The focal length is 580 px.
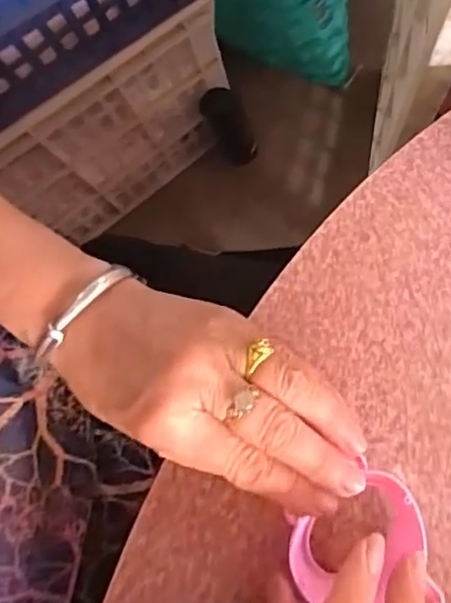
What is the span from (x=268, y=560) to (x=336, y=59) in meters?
0.929

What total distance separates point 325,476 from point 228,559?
0.233ft

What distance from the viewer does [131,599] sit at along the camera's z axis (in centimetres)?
32.4

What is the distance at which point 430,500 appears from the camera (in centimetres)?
30.5

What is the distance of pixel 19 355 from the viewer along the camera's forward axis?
1.161ft

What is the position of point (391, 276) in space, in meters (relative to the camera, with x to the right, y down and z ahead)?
(0.093, -0.015, 0.317)

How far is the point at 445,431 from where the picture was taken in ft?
1.009

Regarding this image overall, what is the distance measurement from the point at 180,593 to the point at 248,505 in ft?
0.150

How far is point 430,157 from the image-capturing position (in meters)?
0.319

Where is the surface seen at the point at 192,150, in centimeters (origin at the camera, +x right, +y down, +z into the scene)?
(-5.5, -28.4, 107.2)

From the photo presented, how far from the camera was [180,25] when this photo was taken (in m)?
0.729

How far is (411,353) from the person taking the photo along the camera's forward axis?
1.026 feet

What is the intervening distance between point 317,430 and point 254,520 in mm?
66

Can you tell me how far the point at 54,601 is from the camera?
33.5cm

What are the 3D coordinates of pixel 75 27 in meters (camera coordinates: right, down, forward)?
(-0.171, -0.318, 0.662)

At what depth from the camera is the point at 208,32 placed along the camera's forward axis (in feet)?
2.625
